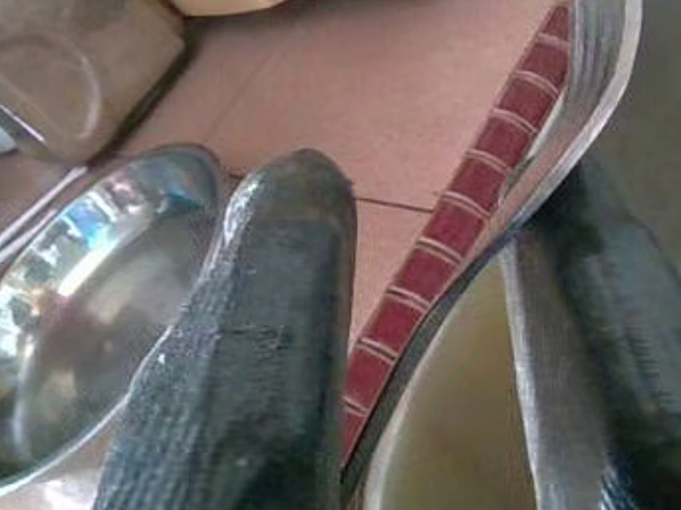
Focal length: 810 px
pixel (x=233, y=145) depth estimate: 0.396m.
Euclidean distance pixel (x=382, y=247) to pixel (x=443, y=2): 0.132m.
pixel (x=443, y=2) depth: 0.349m.
distance from camera to pixel (x=554, y=239): 0.074m.
